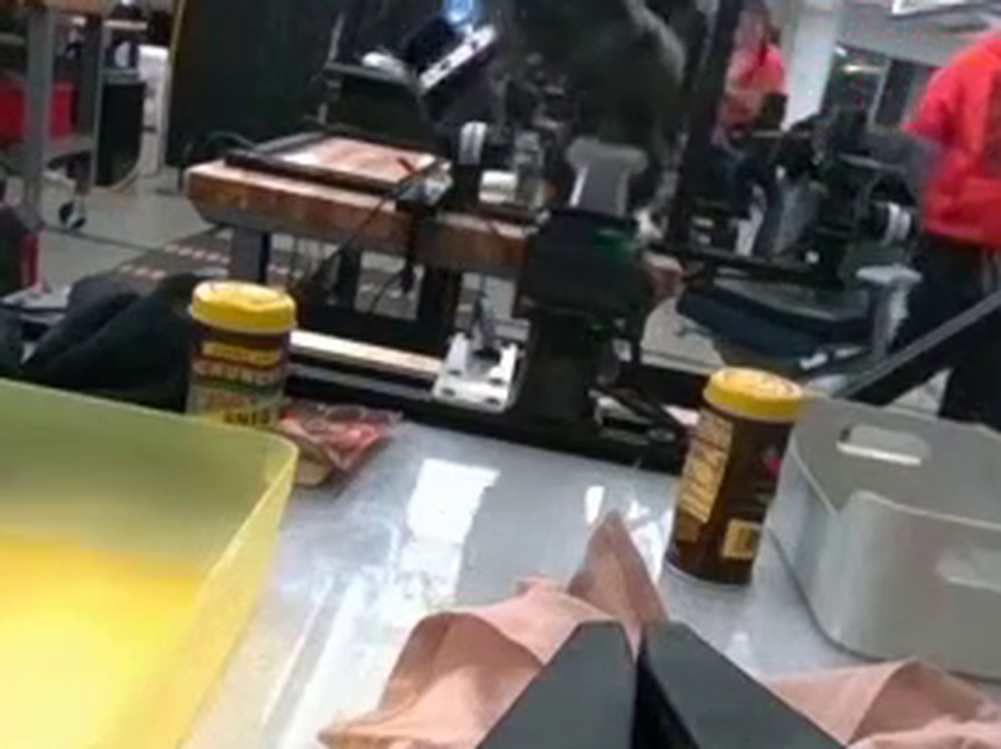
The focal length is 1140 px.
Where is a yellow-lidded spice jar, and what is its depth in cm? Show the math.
Pixel: (750, 404)
Edges: (700, 574), (760, 373)
Apparent size = √((760 − 700)² + (574 − 373)²) = 210 px
Real size ≈ 11.2 cm
Depth = focal length × real size / apparent size = 1140 × 11.2 / 210 = 60.8 cm
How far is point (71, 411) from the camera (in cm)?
50.3
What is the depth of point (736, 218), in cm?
236.8
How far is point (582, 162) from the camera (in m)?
0.704
